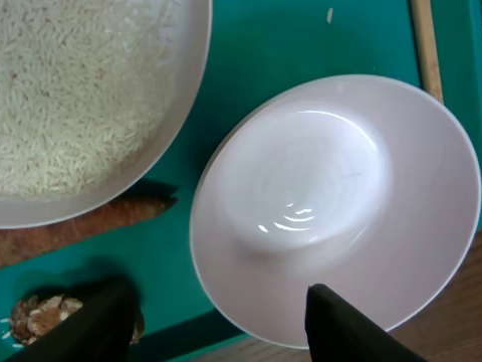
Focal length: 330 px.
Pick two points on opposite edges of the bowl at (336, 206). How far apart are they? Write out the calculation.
Actual size ≈ 11.8 cm
Edge pixels: (190, 240), (480, 177)
Size in the image = sqrt((480 - 190)^2 + (240 - 177)^2) = 297 px
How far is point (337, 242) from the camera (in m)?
0.18
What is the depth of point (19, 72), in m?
0.14
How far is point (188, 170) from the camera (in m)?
0.17
